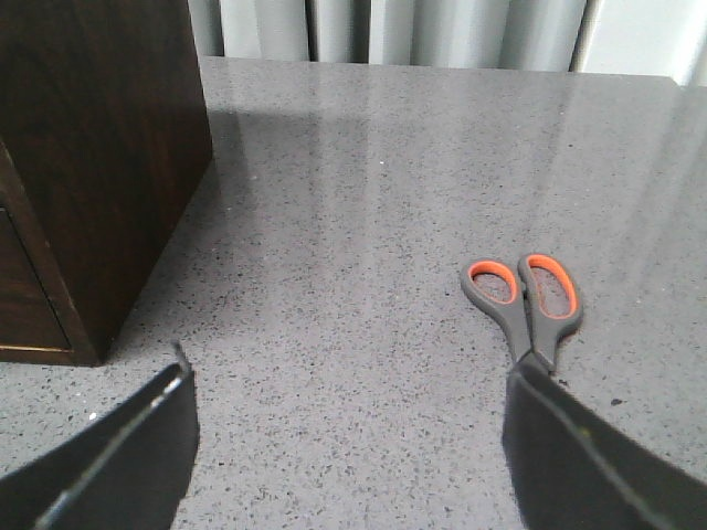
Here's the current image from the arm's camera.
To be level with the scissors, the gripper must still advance 0.193 m.
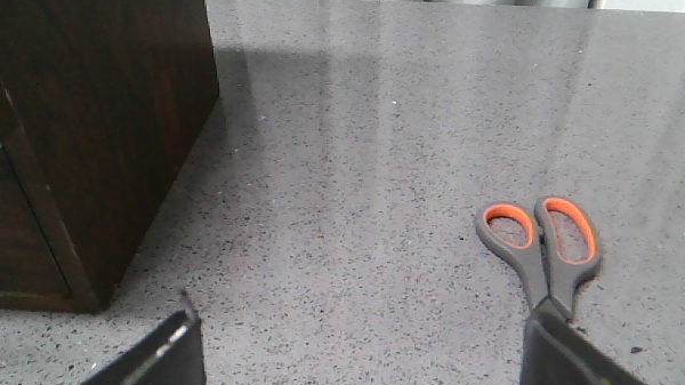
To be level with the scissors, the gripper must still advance 0.199 m.
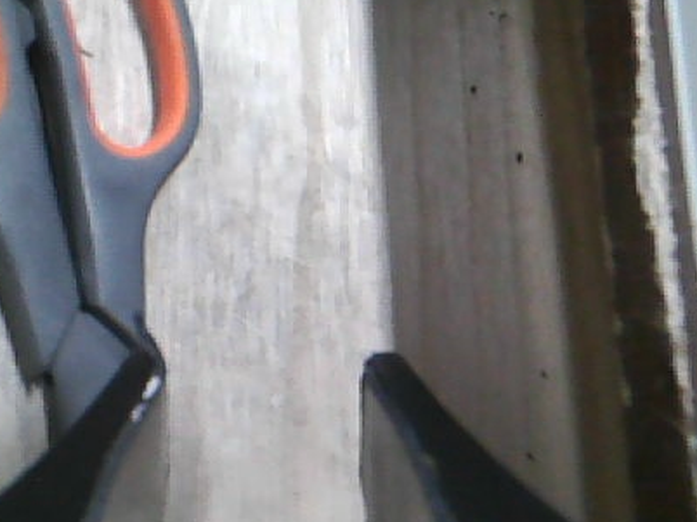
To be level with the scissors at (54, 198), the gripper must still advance 0.059 m.
